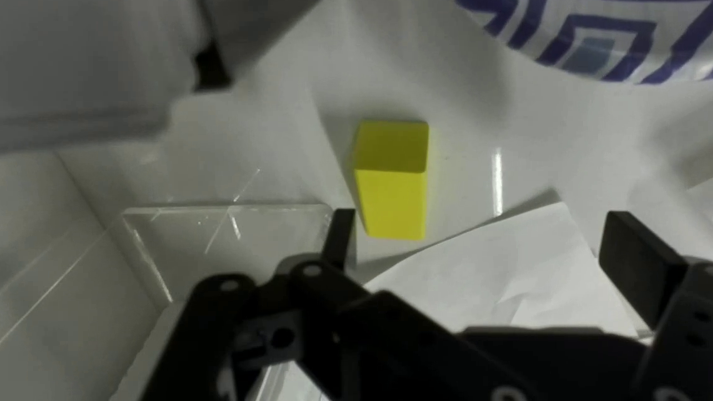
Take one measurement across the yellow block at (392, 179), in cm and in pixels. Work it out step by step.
Actual size ≈ 3.0 cm
Edges: (354, 178), (427, 181)
Apparent size = √((427 − 354)² + (181 − 178)²) = 73 px
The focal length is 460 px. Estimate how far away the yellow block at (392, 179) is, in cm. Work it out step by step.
Distance = focal length × actual size ÷ apparent size = 460 × 3.0 ÷ 73 = 18.9 cm
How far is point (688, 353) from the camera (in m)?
0.080
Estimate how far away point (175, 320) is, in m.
0.264
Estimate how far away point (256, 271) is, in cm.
25.6
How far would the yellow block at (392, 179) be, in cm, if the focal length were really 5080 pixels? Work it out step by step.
Distance = focal length × actual size ÷ apparent size = 5080 × 3.0 ÷ 73 = 208.8 cm
